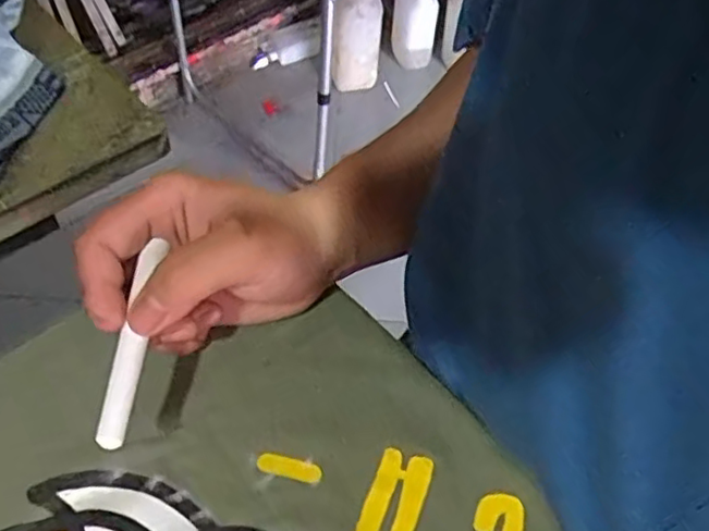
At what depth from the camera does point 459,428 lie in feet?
0.946

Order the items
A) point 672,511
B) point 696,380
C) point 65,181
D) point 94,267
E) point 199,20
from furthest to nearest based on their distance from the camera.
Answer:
point 199,20 → point 65,181 → point 94,267 → point 672,511 → point 696,380

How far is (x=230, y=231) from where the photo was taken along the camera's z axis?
254 millimetres

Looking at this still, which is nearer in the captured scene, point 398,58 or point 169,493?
point 169,493

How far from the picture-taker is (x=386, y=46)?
1984mm

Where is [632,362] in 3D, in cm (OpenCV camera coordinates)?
(7.9, 2.8, 19.9)

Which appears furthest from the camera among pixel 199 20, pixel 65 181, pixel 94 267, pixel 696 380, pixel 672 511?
pixel 199 20

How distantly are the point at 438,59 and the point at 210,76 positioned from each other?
0.699 m

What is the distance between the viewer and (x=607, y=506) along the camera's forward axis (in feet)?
0.752

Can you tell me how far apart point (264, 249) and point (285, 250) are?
0.045 ft

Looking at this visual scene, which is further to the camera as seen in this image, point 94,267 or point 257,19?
point 257,19

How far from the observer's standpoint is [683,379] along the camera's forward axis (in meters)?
0.186

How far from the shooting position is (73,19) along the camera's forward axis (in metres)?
1.771

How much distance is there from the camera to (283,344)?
0.310 m

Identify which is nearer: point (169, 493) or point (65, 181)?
point (169, 493)

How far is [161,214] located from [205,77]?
73.82 inches

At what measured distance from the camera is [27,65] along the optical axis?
0.406 meters

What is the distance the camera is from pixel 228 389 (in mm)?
293

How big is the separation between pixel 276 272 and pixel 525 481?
0.128m

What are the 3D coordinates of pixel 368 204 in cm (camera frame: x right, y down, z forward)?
(0.6, -2.9, 32.1)

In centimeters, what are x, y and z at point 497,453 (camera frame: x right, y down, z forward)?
(5.8, 7.6, 28.2)
